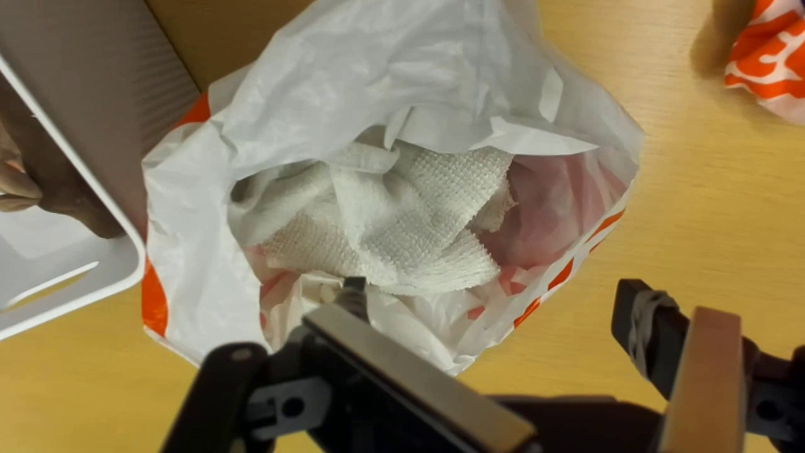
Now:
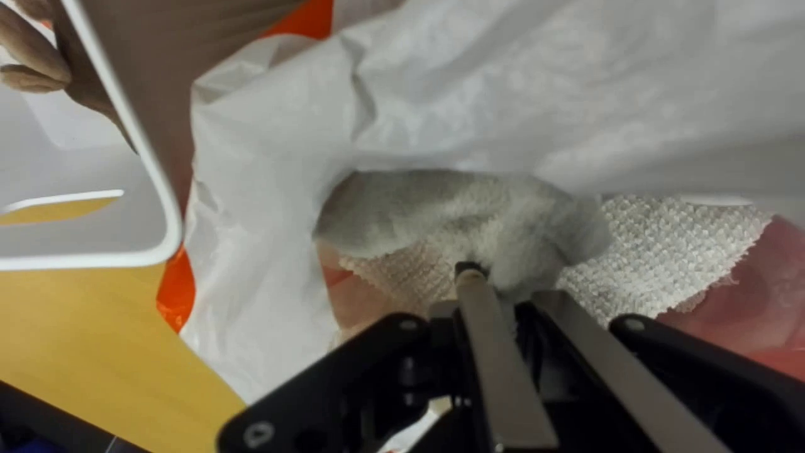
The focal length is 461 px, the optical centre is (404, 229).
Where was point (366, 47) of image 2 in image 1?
[222, 122]
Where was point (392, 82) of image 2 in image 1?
[239, 133]
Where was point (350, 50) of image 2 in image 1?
[215, 125]
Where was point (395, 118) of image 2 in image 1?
[245, 149]
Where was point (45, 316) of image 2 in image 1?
[45, 417]
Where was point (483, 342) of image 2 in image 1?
on the gripper
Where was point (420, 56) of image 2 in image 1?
[246, 118]
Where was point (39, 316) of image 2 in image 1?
[39, 419]
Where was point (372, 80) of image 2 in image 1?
[229, 135]
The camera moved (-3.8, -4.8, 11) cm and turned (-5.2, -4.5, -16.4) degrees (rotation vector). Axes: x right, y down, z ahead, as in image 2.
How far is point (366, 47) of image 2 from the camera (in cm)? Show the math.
Match in image 1: (222, 122)
Lens distortion: small
Without the rotation = (222, 122) rotated by (5.2, 4.5, 16.4) degrees = (301, 38)
Shift in x = 301 − 366 = -65 px
Pixels from centre = 301 − 404 = -103 px
Depth = (focal length × move right − pixels from centre × move ahead) / shift = (461 × (-3.8) − (-103) × 11) / (-65) = (-1751.8 − (-1133)) / (-65) = -618.8 / (-65) = 9.5 cm
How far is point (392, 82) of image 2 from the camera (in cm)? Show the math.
Match in image 1: (239, 133)
Lens distortion: small
Without the rotation = (239, 133) rotated by (5.2, 4.5, 16.4) degrees = (314, 53)
Shift in x = 314 − 392 = -78 px
Pixels from centre = 314 − 404 = -90 px
Depth = (focal length × move right − pixels from centre × move ahead) / shift = (461 × (-3.8) − (-90) × 11) / (-78) = (-1751.8 − (-990)) / (-78) = -761.8 / (-78) = 9.8 cm
